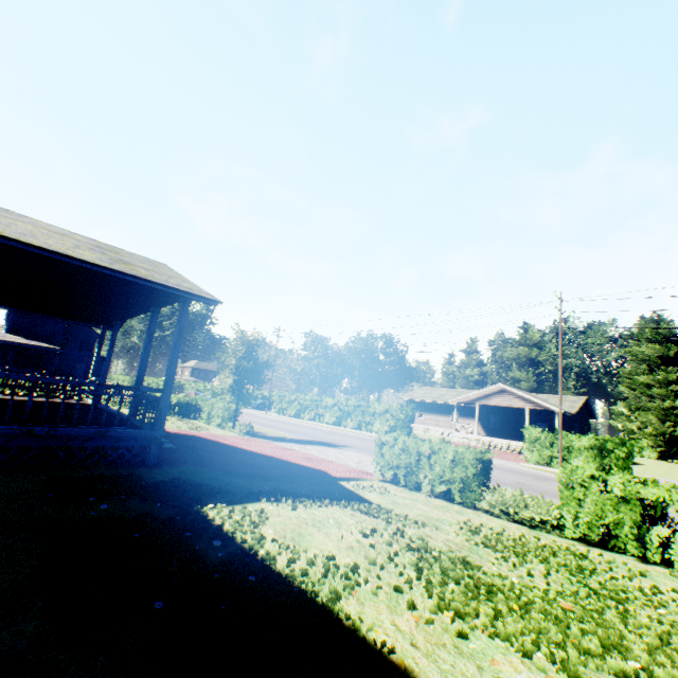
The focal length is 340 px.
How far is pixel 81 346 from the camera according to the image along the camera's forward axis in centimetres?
5703

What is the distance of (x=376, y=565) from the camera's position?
171 inches

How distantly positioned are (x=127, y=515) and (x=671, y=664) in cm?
642

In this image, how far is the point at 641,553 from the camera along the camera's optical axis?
25.7 feet

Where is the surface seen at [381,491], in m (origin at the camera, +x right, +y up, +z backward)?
(1.36, -4.81, -10.73)

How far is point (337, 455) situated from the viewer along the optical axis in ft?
58.5

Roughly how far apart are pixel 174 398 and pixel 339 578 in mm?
25761

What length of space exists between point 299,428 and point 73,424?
2476 centimetres

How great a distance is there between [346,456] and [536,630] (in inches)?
584

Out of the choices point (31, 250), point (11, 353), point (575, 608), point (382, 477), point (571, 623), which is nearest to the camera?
point (571, 623)

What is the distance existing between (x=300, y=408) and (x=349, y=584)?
4003 centimetres

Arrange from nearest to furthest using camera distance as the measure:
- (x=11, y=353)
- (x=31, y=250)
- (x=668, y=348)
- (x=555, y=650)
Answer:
(x=555, y=650)
(x=31, y=250)
(x=11, y=353)
(x=668, y=348)

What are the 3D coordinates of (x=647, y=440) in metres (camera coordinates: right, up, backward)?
(45.38, -14.87, -49.81)

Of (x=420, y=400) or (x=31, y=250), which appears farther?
(x=420, y=400)

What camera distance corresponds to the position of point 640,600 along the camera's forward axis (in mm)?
5559

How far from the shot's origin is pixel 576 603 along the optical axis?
4598mm

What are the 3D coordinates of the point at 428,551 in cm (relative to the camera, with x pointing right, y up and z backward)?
(137, -326, -520)

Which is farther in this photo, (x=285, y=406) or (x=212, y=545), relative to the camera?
(x=285, y=406)

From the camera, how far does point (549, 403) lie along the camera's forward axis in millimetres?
35406

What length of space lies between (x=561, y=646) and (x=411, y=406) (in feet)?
103

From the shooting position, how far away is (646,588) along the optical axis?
6.21 m

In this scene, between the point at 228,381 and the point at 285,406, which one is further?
the point at 285,406

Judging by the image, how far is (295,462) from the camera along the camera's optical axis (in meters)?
13.2
